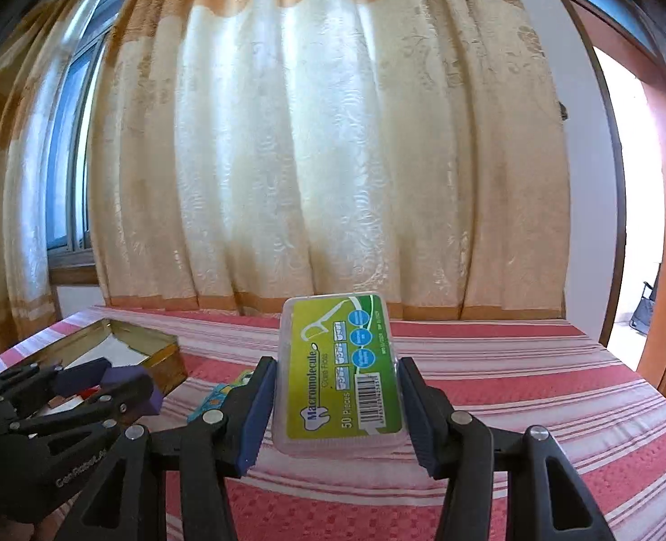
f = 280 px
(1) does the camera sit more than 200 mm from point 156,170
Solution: yes
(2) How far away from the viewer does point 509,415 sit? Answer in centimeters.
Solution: Estimated at 21.3 cm.
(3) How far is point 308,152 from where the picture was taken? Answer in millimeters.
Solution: That's 446 mm.
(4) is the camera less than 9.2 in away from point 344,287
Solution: no
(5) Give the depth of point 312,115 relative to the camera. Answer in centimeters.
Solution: Looks like 42.5 cm.
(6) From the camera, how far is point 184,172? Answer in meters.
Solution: Depth: 0.436 m.
